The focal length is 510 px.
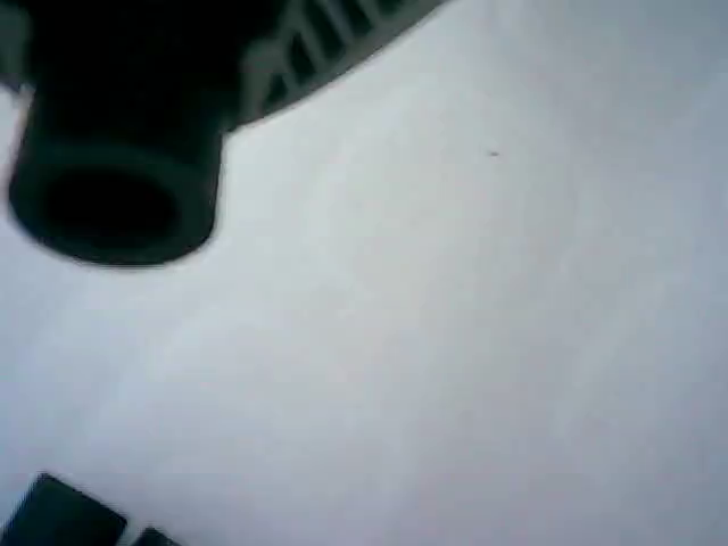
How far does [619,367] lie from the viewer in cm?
24.9

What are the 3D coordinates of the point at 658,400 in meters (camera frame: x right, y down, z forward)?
(0.138, 0.062, 0.252)

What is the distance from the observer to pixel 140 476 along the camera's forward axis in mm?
249

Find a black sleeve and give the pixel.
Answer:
(114, 171)

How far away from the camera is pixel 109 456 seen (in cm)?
24.7

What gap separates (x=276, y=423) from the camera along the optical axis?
246mm

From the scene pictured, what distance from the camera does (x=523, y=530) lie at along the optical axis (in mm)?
261

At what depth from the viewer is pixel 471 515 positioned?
25.8 centimetres

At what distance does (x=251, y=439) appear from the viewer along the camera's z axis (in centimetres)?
24.7

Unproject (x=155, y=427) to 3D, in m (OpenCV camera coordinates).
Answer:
(-0.106, 0.073, 0.245)

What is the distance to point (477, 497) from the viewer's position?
0.257 metres

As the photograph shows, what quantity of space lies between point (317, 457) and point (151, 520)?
88 mm

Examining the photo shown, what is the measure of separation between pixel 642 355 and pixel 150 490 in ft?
0.809

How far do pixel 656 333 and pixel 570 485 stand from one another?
86 mm
